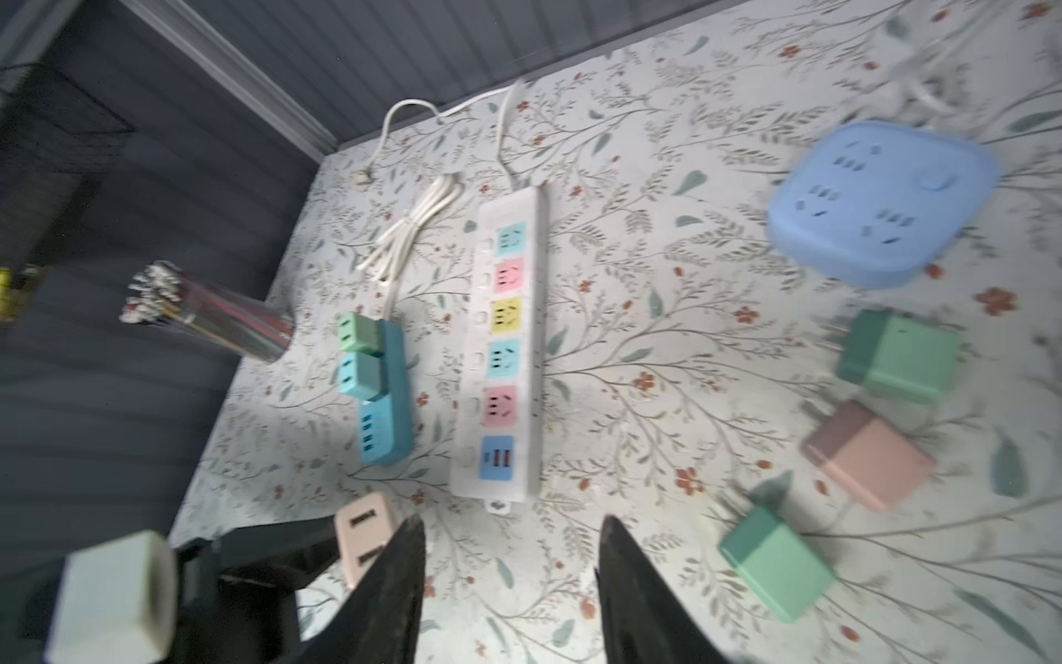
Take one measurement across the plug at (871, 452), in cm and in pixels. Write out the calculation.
Actual size ≈ 4.2 cm
Opposite edges: (843, 487), (893, 427)
Size in pixels = √((893 - 843)² + (487 - 427)²) = 78 px
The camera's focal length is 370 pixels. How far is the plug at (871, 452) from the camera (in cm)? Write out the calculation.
Distance from the camera = focal length · actual size / size in pixels = 370 · 4.2 / 78 = 19.9 cm
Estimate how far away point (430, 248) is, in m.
0.514
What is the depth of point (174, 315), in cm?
49.0
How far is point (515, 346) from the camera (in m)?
0.351
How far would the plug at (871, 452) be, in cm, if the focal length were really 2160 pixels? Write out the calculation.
Distance from the camera = focal length · actual size / size in pixels = 2160 · 4.2 / 78 = 116.3 cm
